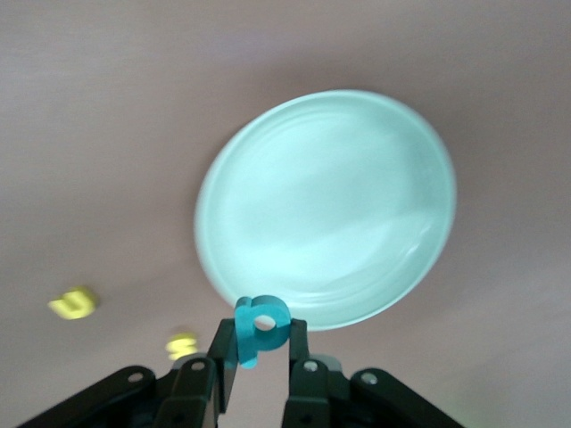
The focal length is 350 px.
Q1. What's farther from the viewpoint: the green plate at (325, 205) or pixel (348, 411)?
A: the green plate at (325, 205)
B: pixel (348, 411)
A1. A

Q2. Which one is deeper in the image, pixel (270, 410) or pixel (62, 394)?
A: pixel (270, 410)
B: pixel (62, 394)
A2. A

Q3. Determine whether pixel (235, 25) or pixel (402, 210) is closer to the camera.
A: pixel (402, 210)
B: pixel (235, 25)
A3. B

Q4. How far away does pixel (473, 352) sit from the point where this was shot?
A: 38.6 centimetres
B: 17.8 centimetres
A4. A

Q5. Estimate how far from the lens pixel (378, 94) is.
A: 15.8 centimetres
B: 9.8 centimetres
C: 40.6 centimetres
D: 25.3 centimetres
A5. D

